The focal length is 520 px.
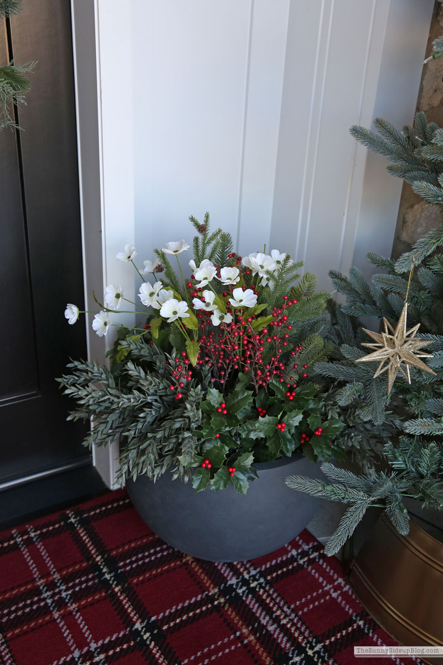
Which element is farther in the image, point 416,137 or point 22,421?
point 22,421

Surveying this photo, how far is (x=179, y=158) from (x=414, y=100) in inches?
26.5

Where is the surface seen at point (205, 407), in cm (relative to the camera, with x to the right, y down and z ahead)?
(-4, 17, 116)

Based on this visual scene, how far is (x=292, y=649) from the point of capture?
1199 millimetres

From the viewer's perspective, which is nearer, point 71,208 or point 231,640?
point 231,640

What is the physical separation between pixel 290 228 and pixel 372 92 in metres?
0.47

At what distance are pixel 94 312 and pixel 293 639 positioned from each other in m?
1.00

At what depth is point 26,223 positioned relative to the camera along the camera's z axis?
1.41 meters

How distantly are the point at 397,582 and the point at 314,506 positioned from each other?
259 millimetres

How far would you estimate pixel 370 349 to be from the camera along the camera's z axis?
1281mm

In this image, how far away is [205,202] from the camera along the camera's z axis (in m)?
1.64

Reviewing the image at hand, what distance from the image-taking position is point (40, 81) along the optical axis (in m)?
1.31

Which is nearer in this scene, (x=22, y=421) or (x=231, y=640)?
(x=231, y=640)

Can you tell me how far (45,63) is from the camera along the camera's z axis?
51.3 inches

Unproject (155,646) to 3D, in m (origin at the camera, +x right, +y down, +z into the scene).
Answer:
(-0.15, 0.72, 1.19)

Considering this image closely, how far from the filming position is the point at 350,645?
1214 millimetres

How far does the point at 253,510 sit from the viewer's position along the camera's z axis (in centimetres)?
123

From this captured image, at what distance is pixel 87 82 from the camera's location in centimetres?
129

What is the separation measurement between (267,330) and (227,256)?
31 cm

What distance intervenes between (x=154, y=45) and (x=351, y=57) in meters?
0.53

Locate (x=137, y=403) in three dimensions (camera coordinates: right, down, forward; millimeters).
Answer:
(-196, 165, 1208)
